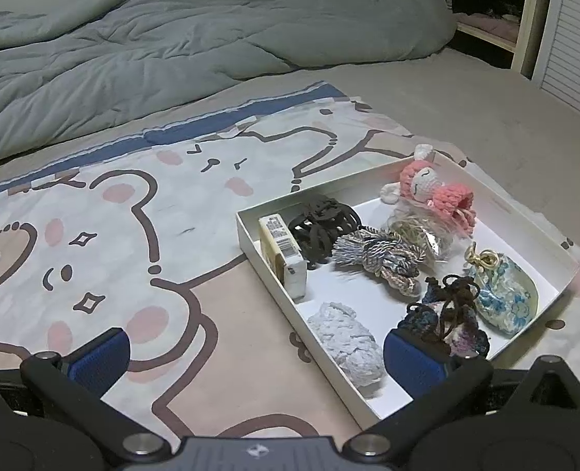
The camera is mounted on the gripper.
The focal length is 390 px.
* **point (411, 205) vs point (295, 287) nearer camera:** point (295, 287)
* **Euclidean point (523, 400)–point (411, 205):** 15.5 inches
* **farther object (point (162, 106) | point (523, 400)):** point (162, 106)
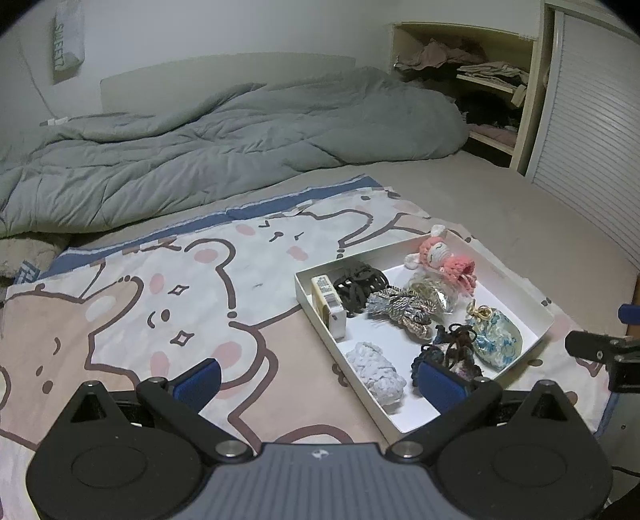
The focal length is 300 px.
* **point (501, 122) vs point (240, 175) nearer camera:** point (240, 175)
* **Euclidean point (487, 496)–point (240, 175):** 32.0 inches
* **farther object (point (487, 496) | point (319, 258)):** point (319, 258)
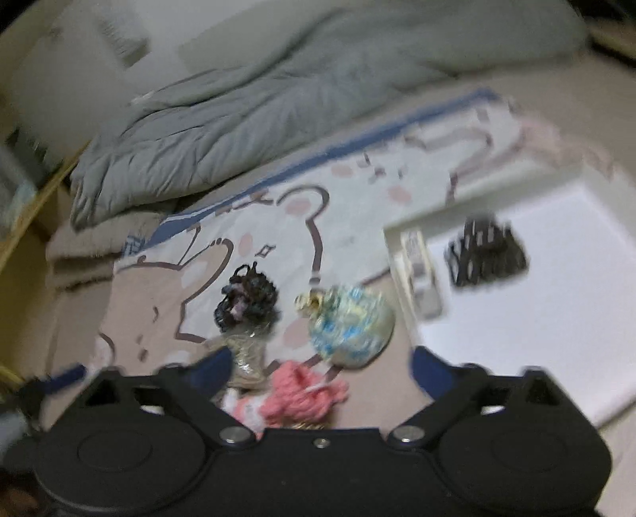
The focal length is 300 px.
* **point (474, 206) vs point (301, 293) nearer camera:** point (474, 206)
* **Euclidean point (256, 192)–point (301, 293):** 10.6 inches
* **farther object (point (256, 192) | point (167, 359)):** point (256, 192)
